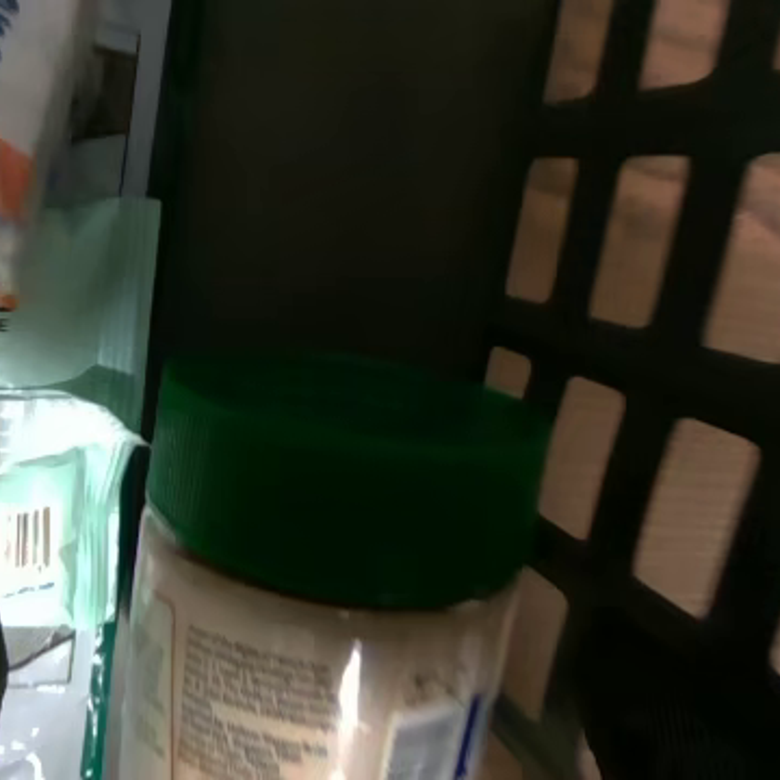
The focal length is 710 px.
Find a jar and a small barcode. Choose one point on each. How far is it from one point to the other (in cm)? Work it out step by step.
Jar: pixel (339, 521), depth ~ 9.4 cm
Small barcode: pixel (425, 739), depth ~ 10.4 cm
Difference across the image ~ 3.7 cm
Depth difference = 10.4 - 9.4 = 1.0 cm
Total distance = sqrt(difference across the image**2 + depth difference**2) = sqrt(3.7**2 + 1.0**2) = 3.8 cm
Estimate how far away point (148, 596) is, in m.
0.109
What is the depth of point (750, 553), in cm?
9.1
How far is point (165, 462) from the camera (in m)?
0.107
